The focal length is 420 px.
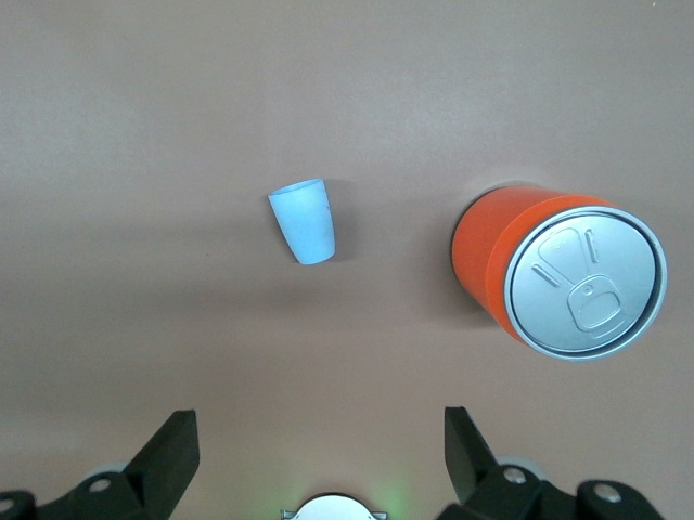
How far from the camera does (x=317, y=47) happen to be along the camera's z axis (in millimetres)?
559

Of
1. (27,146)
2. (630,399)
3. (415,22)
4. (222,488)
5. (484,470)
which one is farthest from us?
(222,488)

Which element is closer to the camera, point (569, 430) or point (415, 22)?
point (415, 22)

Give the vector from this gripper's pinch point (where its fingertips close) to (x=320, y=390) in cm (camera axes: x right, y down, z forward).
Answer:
(-3.7, 15.1, 52.0)

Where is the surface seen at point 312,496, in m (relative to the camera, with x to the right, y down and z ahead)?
(-0.065, 0.415, 0.735)

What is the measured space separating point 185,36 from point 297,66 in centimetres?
15.5

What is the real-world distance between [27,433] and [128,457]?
0.177 meters

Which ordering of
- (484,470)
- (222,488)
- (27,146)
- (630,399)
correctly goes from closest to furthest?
(484,470) → (27,146) → (630,399) → (222,488)

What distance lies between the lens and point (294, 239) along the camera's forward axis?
0.564m

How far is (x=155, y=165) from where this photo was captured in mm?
603

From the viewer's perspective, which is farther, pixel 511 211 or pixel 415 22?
pixel 415 22

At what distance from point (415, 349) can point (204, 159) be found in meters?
0.427

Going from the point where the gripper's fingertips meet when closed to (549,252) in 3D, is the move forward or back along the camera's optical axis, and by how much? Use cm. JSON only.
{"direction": "forward", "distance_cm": 25.2}

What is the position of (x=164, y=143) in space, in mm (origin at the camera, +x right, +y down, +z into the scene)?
(-264, -169, 595)

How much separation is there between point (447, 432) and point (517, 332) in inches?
11.75

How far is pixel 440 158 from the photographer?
1.937ft

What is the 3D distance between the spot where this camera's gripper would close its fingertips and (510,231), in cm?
34.4

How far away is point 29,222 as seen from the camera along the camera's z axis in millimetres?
628

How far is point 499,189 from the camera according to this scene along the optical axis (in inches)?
22.74

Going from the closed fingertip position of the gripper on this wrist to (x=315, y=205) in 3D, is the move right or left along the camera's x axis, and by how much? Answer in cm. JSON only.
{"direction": "left", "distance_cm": 3.4}

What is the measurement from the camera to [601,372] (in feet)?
2.172

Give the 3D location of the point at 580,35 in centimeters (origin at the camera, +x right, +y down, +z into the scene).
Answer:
(30.4, -29.9, 54.7)

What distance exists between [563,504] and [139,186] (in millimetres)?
647

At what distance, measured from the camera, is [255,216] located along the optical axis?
61.7 centimetres

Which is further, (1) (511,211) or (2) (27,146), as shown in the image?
(2) (27,146)

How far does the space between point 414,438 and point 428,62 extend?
58.1cm

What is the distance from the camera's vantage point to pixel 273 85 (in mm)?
572
